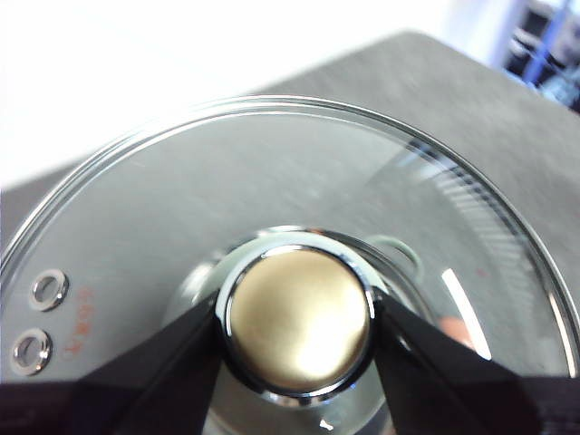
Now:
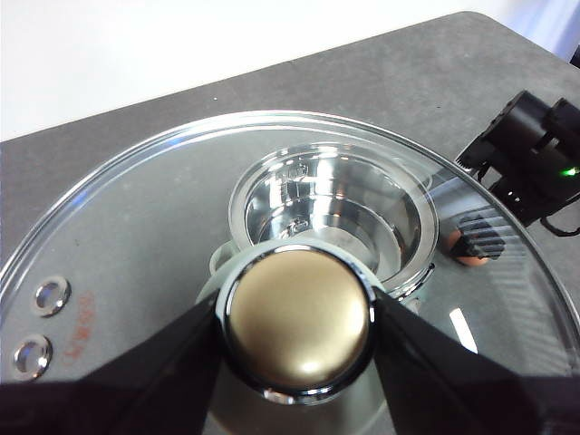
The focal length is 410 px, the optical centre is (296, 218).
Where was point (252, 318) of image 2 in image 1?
moved
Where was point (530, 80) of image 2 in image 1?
[484, 104]
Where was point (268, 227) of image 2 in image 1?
hidden
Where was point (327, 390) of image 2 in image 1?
moved
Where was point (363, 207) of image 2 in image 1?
hidden
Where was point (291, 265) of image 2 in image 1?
moved
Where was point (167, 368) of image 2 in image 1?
on the gripper
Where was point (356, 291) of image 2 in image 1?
moved
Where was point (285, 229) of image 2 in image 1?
hidden
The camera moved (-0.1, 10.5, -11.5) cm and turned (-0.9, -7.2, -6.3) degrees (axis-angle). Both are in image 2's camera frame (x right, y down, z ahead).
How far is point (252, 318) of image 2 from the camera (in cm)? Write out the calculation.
Same point in image 1: it moved, so can't triangulate
Depth by eye ≈ 10.5 cm
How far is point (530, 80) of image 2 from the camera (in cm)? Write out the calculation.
Same point in image 1: (484, 104)
Lens distortion: small
With the camera's turn undone = (484, 104) rotated by (0.9, 7.2, 6.3) degrees = (565, 115)
Shift in x = 565 − 530 = 35 px
Pixels from centre = 565 − 296 = 269 px
Depth = (focal length × move right − pixels from centre × move ahead) / shift = (410 × (-0.1) − 269 × (-11.5)) / 35 = (-41 − (-3093.5)) / 35 = 3052.5 / 35 = 87.2 cm
